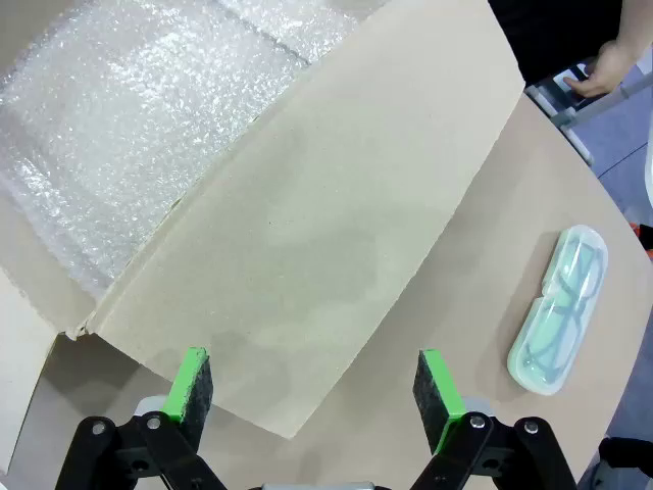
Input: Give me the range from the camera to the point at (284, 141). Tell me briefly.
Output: About 15.1 cm from the camera.
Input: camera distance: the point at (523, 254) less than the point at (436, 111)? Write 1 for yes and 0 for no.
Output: 0
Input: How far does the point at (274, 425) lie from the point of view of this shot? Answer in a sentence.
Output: The depth is 18.6 cm.
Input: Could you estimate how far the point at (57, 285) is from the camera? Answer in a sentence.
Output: It's roughly 15.2 cm from the lens.
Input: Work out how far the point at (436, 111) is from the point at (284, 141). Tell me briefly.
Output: About 9.6 cm apart.
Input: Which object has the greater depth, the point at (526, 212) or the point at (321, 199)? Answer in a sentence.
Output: The point at (526, 212), it's more distant.
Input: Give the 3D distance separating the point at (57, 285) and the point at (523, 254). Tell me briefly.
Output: Somewhere around 32.9 cm.
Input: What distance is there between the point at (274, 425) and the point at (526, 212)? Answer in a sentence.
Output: It's about 25.9 cm.
